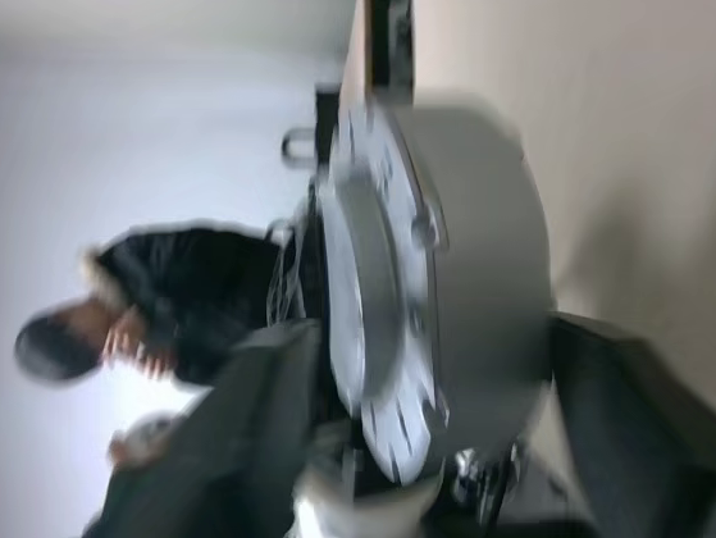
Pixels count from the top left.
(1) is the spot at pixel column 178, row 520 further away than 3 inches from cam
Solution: nope
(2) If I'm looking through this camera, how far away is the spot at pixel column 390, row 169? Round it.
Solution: It's roughly 4 inches from the lens.
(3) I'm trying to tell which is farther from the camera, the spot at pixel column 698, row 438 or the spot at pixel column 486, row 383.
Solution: The spot at pixel column 486, row 383 lies farther out.
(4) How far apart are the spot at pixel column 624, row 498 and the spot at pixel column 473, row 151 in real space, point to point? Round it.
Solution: Just about 3 inches.
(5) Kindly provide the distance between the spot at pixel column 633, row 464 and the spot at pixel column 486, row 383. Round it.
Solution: Around 1 inch, point to point.
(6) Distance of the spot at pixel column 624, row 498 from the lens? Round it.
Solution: Its depth is about 3 inches.
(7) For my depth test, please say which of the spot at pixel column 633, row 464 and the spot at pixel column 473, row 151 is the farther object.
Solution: I think the spot at pixel column 473, row 151.
